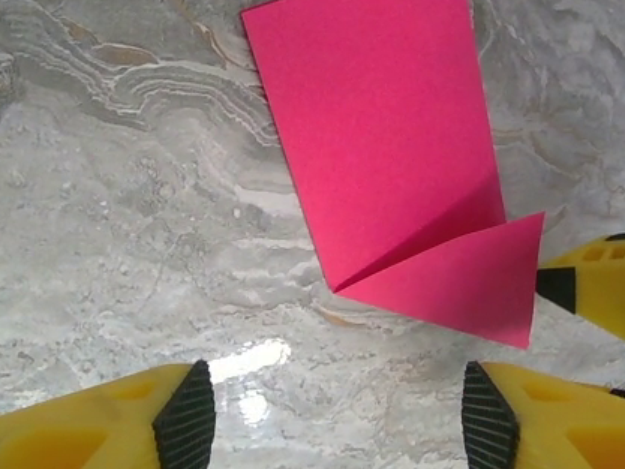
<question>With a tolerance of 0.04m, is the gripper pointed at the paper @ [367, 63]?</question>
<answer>yes</answer>
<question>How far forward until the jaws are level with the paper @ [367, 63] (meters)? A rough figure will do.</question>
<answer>0.14m</answer>
